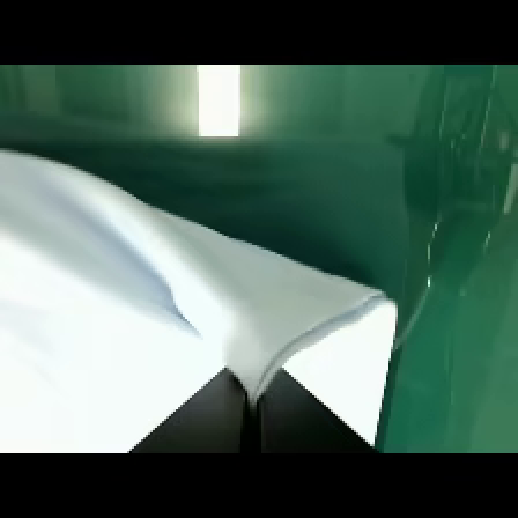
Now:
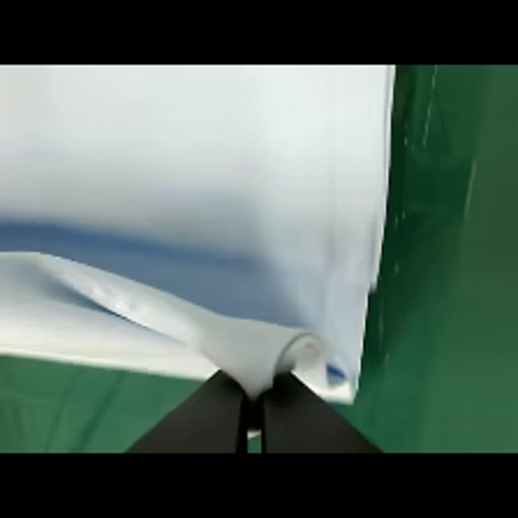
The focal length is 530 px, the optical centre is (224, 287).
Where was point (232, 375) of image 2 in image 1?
on the gripper
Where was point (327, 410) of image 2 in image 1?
on the gripper
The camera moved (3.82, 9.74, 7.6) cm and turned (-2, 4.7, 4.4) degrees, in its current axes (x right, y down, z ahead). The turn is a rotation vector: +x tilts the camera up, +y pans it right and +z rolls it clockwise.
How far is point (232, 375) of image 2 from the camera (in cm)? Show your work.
In image 1: it moves with the camera, so can't triangulate
Depth ≈ 14.2 cm
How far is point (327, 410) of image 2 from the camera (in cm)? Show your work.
In image 1: it moves with the camera, so can't triangulate
Depth ≈ 12.1 cm
